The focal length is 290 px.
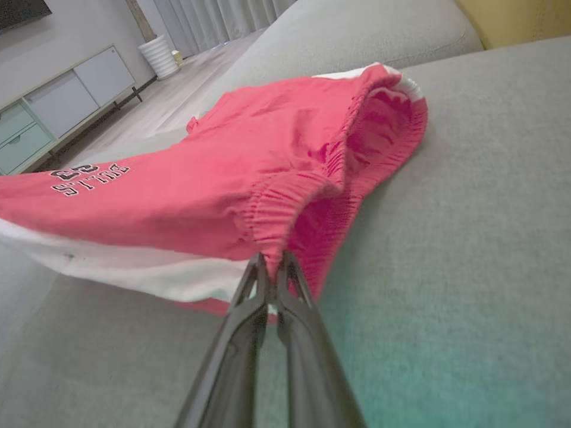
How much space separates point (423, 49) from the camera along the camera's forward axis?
0.488 meters

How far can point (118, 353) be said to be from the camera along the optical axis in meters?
0.171

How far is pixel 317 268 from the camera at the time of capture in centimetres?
13.4

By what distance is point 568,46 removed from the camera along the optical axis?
26.6 centimetres

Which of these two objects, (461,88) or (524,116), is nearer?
(524,116)

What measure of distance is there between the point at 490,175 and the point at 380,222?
0.066m

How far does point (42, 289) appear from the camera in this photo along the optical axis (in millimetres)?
249

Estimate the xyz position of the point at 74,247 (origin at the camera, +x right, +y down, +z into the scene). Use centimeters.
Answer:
(-12.2, 1.9, 16.1)

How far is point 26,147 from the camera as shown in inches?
71.71

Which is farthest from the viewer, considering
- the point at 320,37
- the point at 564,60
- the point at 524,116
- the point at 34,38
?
the point at 34,38

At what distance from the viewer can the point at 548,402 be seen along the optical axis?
0.315ft

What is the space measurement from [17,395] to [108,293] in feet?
0.300

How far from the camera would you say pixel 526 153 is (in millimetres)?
174

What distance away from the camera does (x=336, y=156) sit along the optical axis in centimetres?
16.1

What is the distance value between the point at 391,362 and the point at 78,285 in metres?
0.245

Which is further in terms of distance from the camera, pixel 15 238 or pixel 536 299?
pixel 15 238

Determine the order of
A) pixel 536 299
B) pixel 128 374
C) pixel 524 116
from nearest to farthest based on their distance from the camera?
pixel 536 299 → pixel 128 374 → pixel 524 116

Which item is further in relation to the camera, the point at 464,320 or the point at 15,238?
the point at 15,238

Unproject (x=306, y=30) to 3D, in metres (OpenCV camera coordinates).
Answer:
(0.046, -0.409, 0.684)

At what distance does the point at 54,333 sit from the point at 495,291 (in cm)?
28.3

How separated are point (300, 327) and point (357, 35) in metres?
0.617

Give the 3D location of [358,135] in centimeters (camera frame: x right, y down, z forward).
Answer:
(4.6, -5.0, 19.3)

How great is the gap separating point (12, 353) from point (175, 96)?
2.545 m
